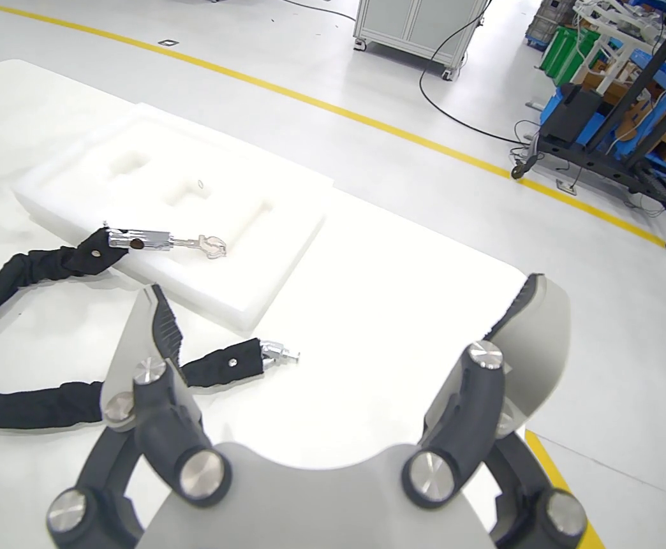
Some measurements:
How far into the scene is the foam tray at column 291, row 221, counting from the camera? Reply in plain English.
Approximately 13.5 inches.
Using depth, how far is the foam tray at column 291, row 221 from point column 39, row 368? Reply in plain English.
They're about 10.4 inches apart.
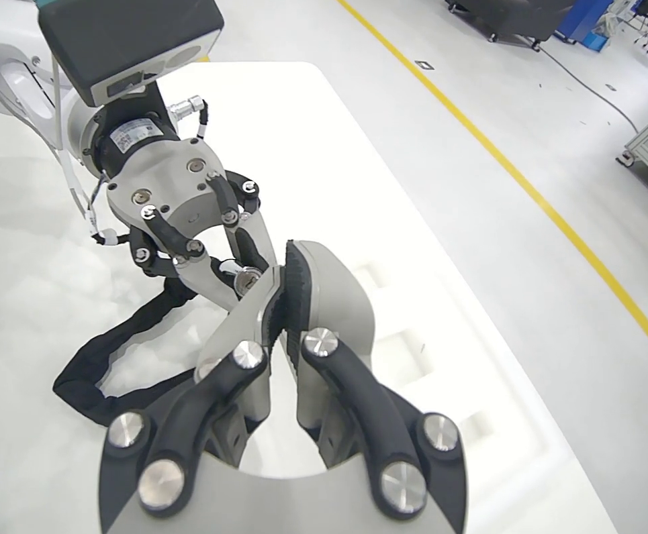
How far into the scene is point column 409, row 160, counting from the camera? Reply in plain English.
Approximately 64.7 inches.
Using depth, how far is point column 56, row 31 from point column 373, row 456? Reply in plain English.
They're about 7.4 inches apart.
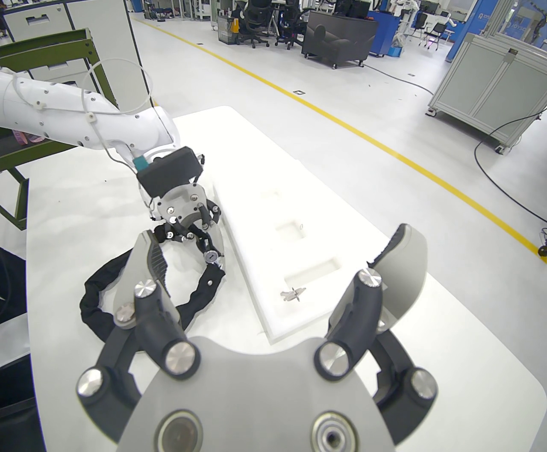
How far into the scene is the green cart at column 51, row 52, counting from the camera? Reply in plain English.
Approximately 23.6 inches.
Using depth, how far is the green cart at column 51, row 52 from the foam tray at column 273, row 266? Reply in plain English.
They're about 39.5 inches apart.
